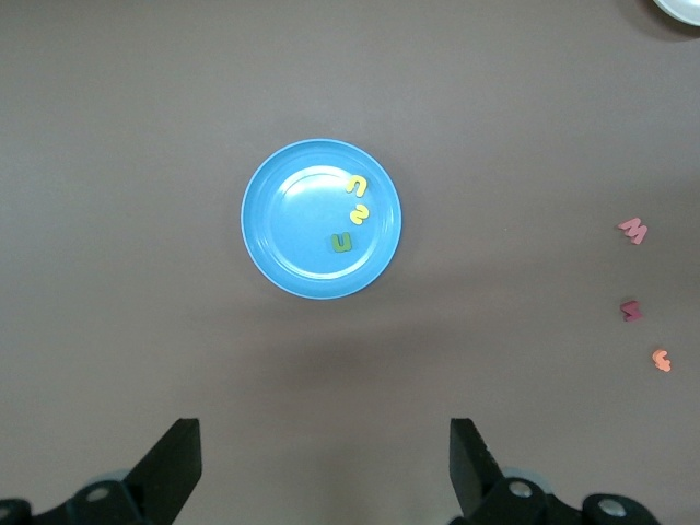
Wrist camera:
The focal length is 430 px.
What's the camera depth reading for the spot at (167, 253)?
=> 55.1 cm
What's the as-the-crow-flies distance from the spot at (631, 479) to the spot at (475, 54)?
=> 63.2 cm
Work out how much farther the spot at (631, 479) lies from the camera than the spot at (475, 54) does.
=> 9.2 cm
